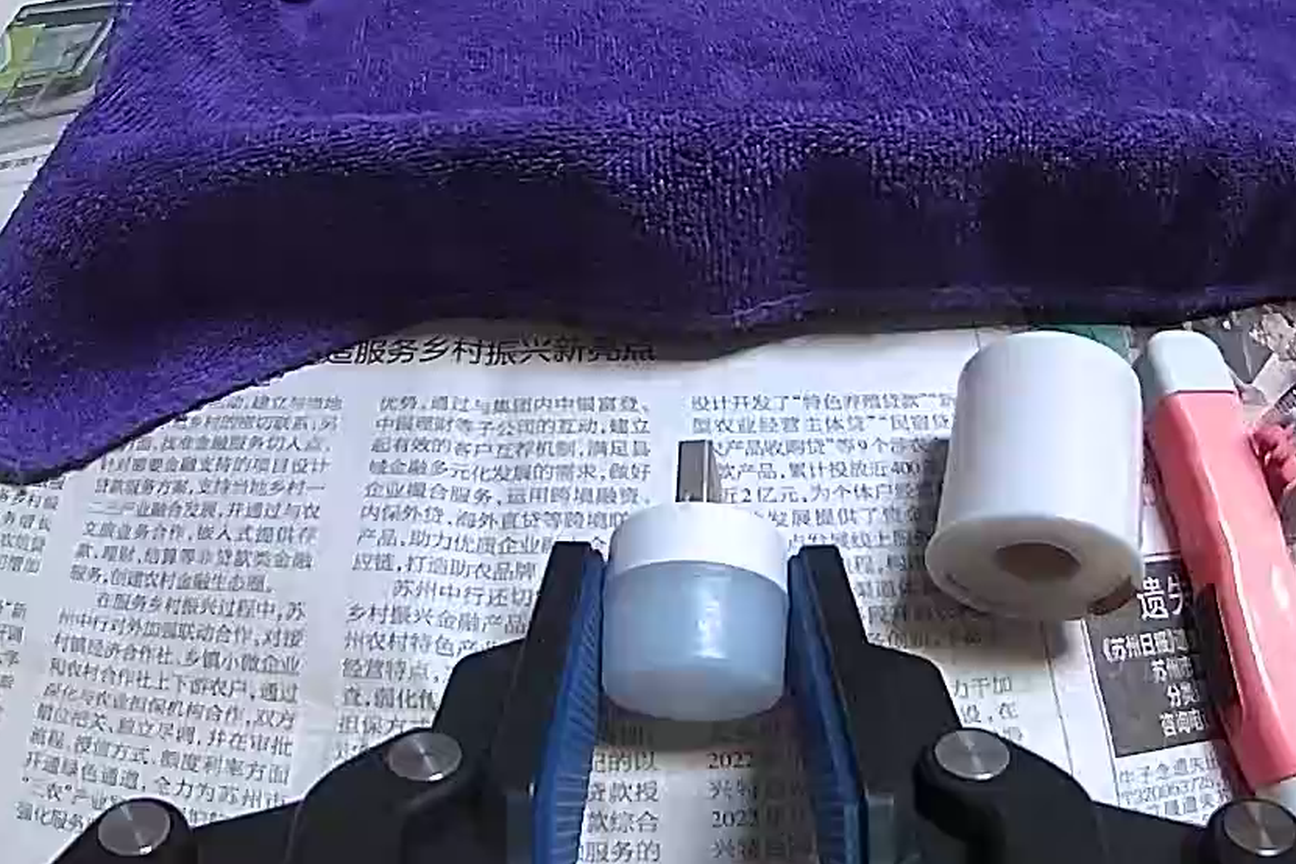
If the arm must approach the pink pen-like tube from the side without crossing over the white tape roll in the image, should it come from the left or right? Return JSON.
Answer:
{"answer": "right"}
Of the two upright gridlines in a rule-of-thirds overlay, which one, right or left, is more distant from the pink pen-like tube? Return JSON.
Answer:
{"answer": "left"}
If the white tape roll is the target, which direction of camera turn would correct the aim, left or right? Return JSON.
Answer:
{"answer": "right"}
